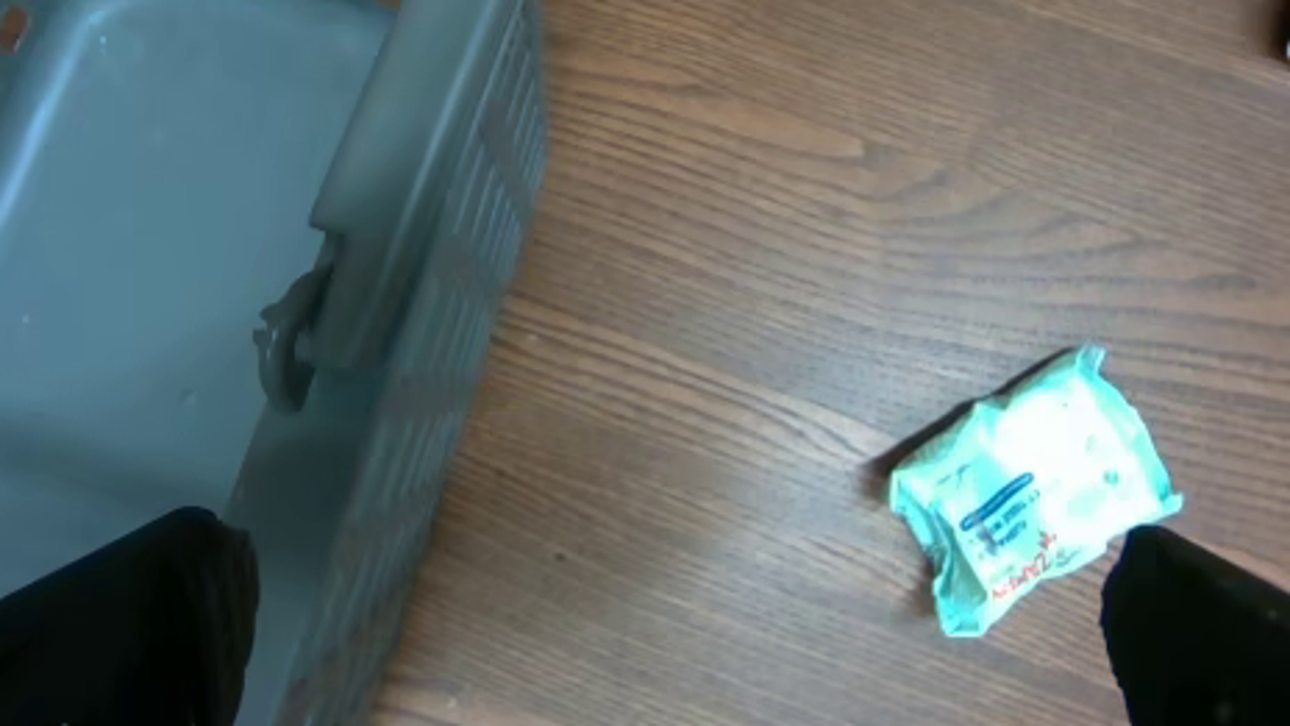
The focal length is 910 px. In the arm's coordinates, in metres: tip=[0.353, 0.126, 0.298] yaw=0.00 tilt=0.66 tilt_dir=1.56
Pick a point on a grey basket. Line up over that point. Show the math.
Grey basket: pixel (109, 162)
Going straight down, the gripper lands at: (659, 465)
Error right in the image ≈ -0.242 m
Error up in the image ≈ 0.126 m
Image right, in the arm's axes = (cos(yaw), sin(yaw)) = (cos(0.00), sin(0.00)) = (1.000, 0.000)
Image up, in the arm's axes = (-sin(yaw), cos(yaw)) = (0.000, 1.000)
Move = error right × image right + error up × image up = -0.242 × (1.000, 0.000) + 0.126 × (0.000, 1.000) = (-0.242, 0.126) m
Target = tip + move = (0.353, 0.126) + (-0.242, 0.126) = (0.111, 0.252) m
Distance to move = √((-0.242)² + 0.126²) = 0.273 m
Lined up to begin with (within 0.02 m)? 0.273 ≥ 0.02, so no
